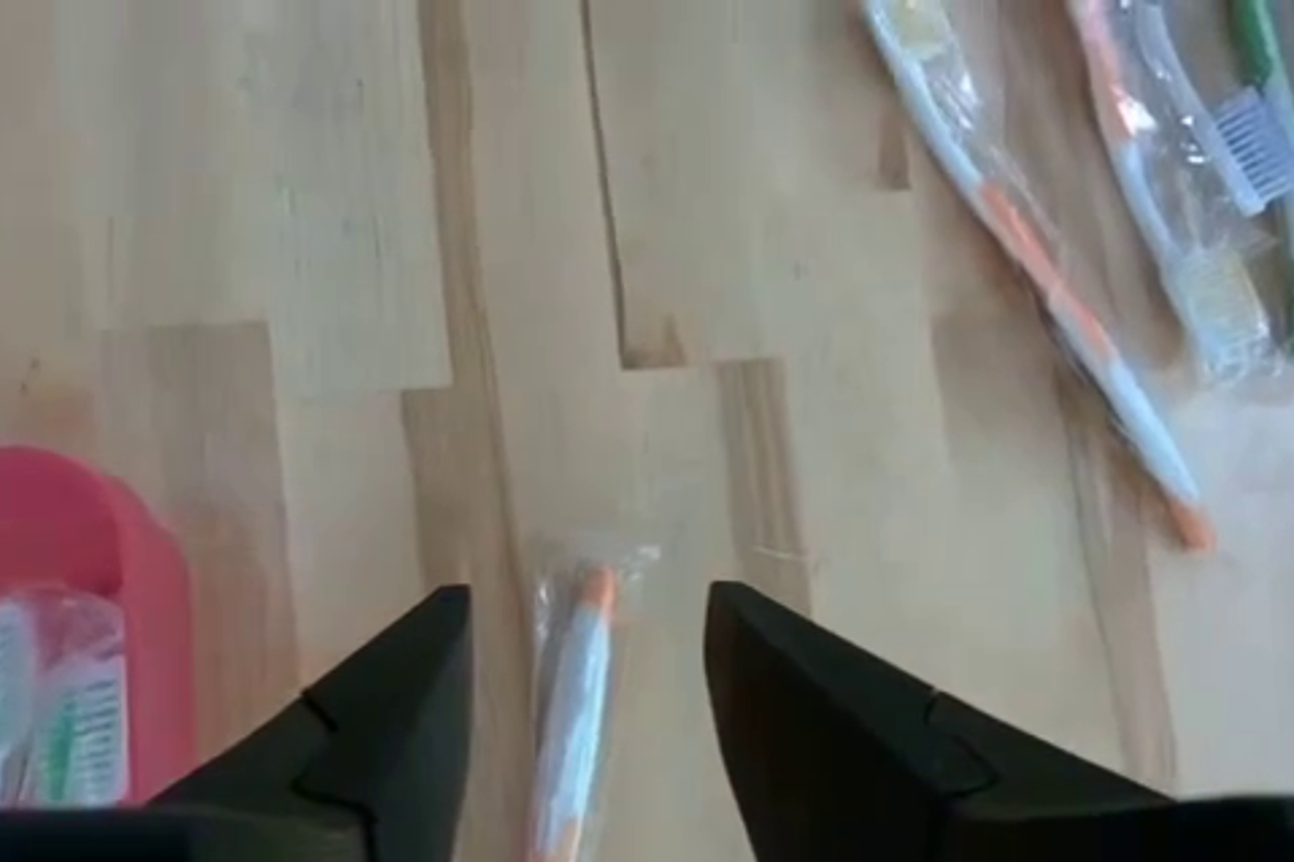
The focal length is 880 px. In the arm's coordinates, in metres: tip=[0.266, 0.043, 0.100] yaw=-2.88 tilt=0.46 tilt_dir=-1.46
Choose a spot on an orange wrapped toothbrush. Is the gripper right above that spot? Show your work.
Orange wrapped toothbrush: at (568, 709)
Where the gripper would land: (535, 596)
Gap right in the picture: about 0.007 m
Gap up in the picture: about -0.027 m
Picture right, in the arm's axes = (cos(yaw), sin(yaw)) = (cos(-2.88), sin(-2.88)) = (-0.966, -0.259)
Picture up, in the arm's axes = (-sin(yaw), cos(yaw)) = (0.259, -0.966)
Move = gap right * picture right + gap up * picture up = 0.007 * (-0.966, -0.259) + (-0.027) * (0.259, -0.966) = (-0.014, 0.024) m
Target = tip + move = (0.266, 0.043) + (-0.014, 0.024) = (0.252, 0.067) m
Length of the move = sqrt((-0.014)^2 + 0.024^2) = 0.028 m
Lined up (within 0.02 m)? 0.028 >= 0.02, so no
